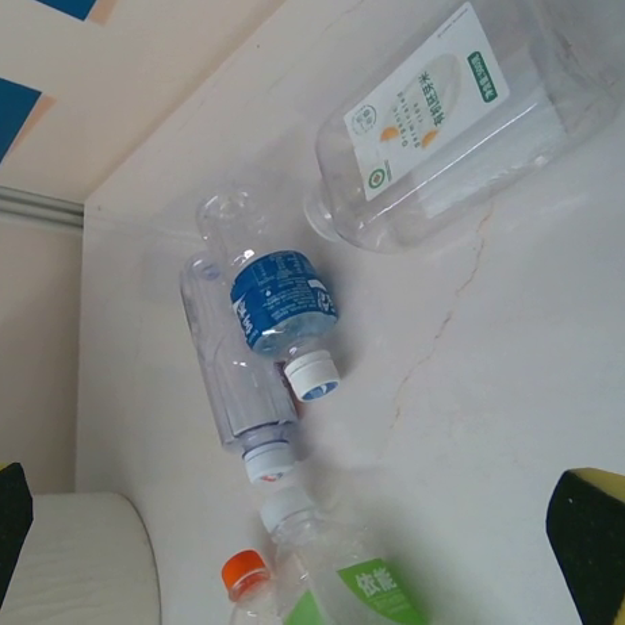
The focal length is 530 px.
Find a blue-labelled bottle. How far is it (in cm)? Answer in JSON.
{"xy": [278, 306], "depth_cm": 33.0}
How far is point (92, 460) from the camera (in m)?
0.665
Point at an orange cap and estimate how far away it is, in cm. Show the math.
Position in the image: (246, 571)
Edges: (225, 585), (263, 560)
Size in pixels = sqrt((263 - 225)^2 + (585 - 560)^2) = 45 px
Actual size: about 3.2 cm
Depth = focal length * actual size / size in pixels = 530 * 3.2 / 45 = 37.7 cm
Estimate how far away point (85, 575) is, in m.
0.457
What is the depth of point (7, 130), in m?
0.626
